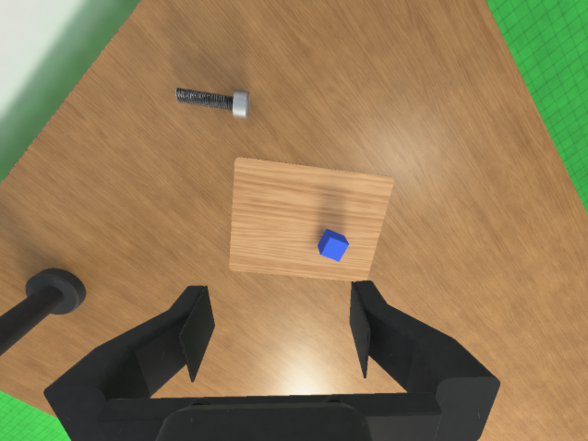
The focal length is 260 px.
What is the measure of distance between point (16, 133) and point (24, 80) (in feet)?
0.41

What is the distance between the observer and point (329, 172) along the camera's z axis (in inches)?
16.92

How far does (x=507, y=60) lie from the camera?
1.257ft

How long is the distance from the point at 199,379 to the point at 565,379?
35.37 inches

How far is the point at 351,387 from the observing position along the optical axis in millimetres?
621

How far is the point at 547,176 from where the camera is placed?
45.2cm

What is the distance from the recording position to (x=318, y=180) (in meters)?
0.43

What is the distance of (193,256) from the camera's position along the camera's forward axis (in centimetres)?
47.6

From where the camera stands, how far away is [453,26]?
365 mm

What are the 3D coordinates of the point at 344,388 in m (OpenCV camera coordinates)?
(0.122, 0.406, 0.622)

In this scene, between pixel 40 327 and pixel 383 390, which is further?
pixel 383 390

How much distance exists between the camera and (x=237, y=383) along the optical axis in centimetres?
59.8

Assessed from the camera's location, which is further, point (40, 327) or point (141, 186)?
point (40, 327)

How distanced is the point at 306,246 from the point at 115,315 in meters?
0.41

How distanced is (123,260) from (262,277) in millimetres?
256

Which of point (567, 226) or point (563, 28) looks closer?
point (567, 226)

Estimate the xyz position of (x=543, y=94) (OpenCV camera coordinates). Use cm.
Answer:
(96.7, -48.9, 99.9)

